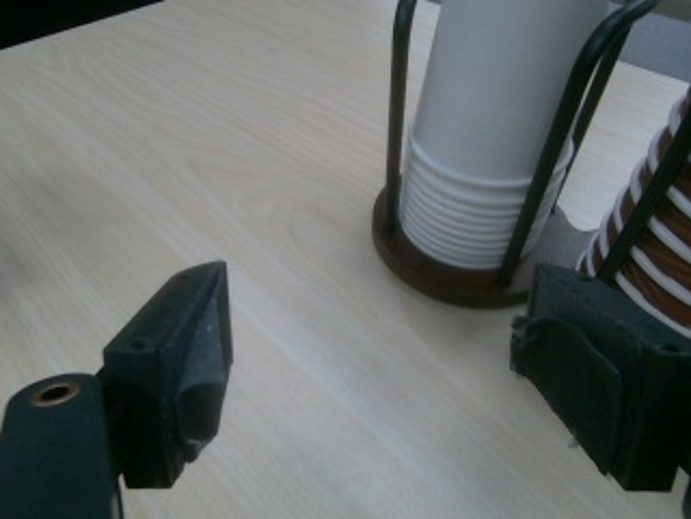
Which is nearer in depth, the spot at 597,308 or the spot at 448,113? Tell me briefly.
It looks like the spot at 597,308 is nearer.
For the spot at 3,55 and the spot at 512,420, which is farther from the camera? Tell me briefly.
The spot at 3,55 is deeper.
How far does the camera sit from the spot at 629,85? Tell me briefly.
It's about 39.7 cm away.
